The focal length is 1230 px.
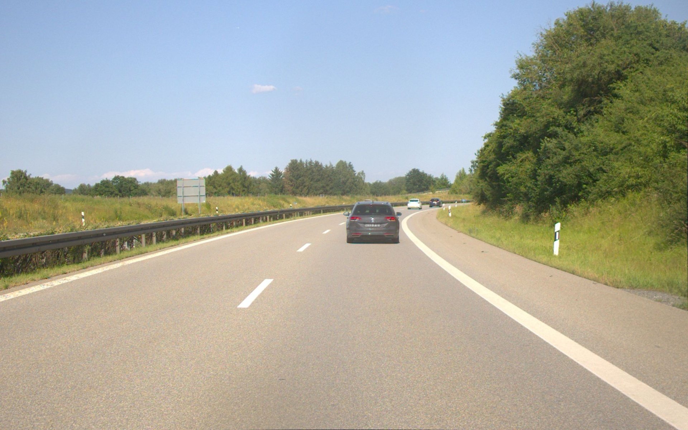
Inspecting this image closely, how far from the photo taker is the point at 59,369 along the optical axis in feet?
35.3

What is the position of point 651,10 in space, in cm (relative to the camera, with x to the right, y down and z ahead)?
(1756, -1122, 6944)

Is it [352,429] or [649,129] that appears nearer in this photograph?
[352,429]

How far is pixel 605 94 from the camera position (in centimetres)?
5708

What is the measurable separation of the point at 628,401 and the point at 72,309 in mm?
8915

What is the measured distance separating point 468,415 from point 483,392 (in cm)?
99

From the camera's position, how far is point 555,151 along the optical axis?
5728 centimetres

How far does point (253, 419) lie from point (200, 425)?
38 centimetres

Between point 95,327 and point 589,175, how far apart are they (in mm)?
39503

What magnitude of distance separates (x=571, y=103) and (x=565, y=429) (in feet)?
168

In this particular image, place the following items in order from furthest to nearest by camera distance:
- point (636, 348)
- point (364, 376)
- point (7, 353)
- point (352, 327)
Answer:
point (352, 327) → point (636, 348) → point (7, 353) → point (364, 376)

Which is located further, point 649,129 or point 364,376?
point 649,129

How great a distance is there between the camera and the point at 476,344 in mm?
12813

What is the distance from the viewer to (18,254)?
22033 mm

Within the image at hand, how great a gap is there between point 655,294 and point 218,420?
1290 centimetres

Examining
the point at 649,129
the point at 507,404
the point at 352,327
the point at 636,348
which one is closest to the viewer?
the point at 507,404

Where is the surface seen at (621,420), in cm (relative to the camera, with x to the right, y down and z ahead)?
(193, 144, 848)

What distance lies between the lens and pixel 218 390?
381 inches

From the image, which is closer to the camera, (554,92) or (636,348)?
(636,348)

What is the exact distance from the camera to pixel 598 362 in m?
11.5

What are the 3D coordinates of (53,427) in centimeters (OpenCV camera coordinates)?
(-190, 142, 809)

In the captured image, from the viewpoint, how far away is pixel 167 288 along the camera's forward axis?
779 inches

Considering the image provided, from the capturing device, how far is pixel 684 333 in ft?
45.6
